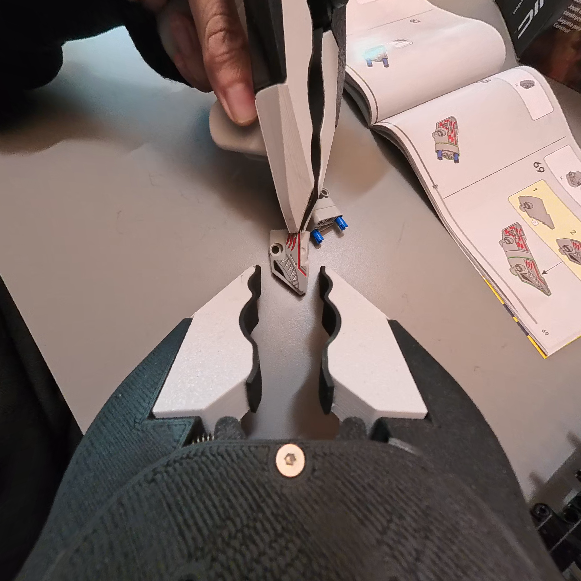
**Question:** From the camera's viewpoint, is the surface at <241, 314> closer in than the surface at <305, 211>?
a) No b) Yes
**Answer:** b

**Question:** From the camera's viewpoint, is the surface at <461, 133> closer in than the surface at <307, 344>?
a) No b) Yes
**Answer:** a

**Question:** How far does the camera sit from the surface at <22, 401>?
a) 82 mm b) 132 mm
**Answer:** b

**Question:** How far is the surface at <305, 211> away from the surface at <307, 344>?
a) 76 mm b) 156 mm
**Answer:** a

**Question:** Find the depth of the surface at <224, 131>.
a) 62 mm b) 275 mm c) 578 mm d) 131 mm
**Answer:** d

